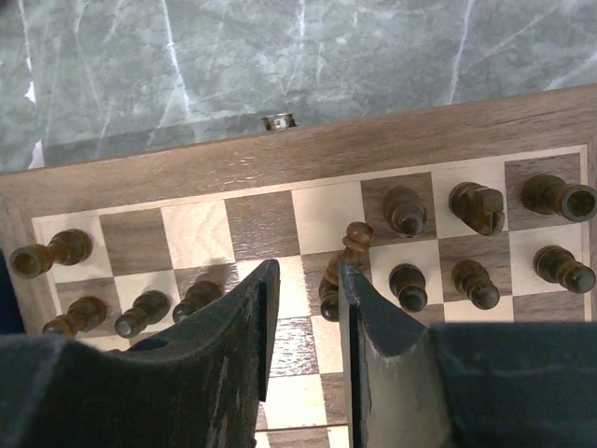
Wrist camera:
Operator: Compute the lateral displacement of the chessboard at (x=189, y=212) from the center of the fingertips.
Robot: From here, 0.056 m left.
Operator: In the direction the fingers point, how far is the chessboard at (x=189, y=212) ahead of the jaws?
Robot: That'd be 0.041 m.
